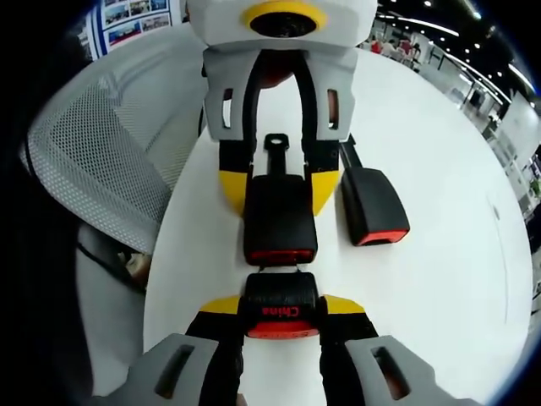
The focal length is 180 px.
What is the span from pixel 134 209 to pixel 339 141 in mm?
199

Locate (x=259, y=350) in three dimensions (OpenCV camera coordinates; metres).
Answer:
(-0.013, 0.108, 0.106)

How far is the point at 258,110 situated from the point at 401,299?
0.309 m

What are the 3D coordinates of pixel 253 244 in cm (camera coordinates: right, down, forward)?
(-1.6, 2.4, 12.1)

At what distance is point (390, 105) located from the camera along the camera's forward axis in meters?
0.301

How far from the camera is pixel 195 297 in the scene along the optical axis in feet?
0.409

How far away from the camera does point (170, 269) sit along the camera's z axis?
0.134 metres

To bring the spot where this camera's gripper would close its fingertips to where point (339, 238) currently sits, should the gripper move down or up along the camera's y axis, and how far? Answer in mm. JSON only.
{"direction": "up", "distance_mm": 36}

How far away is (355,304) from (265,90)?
360 millimetres

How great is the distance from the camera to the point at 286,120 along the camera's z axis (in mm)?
236

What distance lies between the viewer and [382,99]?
31.3cm

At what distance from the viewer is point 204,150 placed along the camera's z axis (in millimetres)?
206

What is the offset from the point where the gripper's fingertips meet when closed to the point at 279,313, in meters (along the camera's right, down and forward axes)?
(-0.002, 0.001, -0.030)

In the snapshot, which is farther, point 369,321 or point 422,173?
point 422,173

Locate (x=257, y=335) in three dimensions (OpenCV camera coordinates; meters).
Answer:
(-0.012, 0.081, 0.095)

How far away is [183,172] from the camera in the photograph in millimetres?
188

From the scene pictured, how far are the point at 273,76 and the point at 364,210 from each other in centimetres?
12.8

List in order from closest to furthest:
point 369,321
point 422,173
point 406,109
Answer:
point 369,321 → point 422,173 → point 406,109

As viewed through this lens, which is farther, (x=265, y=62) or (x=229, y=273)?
(x=229, y=273)

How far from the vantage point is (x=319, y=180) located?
133 millimetres

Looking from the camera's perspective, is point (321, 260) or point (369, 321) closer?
point (369, 321)

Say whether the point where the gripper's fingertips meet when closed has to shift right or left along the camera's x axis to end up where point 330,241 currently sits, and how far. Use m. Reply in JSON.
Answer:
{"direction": "right", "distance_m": 0.043}

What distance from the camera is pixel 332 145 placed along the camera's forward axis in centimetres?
11.8

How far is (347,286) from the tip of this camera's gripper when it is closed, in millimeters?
55

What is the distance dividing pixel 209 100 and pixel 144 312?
0.603 ft

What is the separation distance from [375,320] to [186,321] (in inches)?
6.26

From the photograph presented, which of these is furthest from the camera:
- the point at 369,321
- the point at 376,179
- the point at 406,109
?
the point at 406,109
